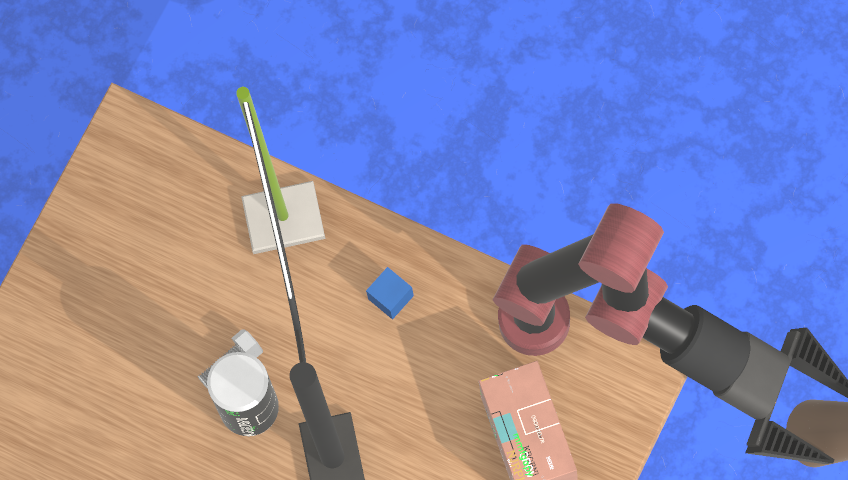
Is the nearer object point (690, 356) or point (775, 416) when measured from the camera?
point (690, 356)

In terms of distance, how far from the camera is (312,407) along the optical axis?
3.20m

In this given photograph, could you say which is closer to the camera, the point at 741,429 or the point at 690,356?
the point at 690,356

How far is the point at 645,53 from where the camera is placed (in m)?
4.43

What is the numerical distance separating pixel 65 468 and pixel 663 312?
2.411 feet

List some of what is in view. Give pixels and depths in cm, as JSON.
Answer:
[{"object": "cube", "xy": [390, 293], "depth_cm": 349.8}]

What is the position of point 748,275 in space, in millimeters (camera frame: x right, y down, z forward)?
(444, 49, 4332)

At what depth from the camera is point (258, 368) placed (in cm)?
339.2

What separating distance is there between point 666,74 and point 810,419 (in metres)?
1.20

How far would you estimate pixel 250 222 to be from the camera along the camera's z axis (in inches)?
139.89

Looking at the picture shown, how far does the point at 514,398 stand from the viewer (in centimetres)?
341.3

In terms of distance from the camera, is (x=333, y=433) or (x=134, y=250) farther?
(x=134, y=250)

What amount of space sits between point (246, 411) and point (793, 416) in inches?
22.91

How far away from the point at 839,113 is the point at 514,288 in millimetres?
1174

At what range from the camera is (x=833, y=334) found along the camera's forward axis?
4302 mm

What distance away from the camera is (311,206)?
355.5 cm

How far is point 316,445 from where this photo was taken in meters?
3.38

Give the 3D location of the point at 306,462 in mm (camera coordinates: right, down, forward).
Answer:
(-129, 244, 3471)
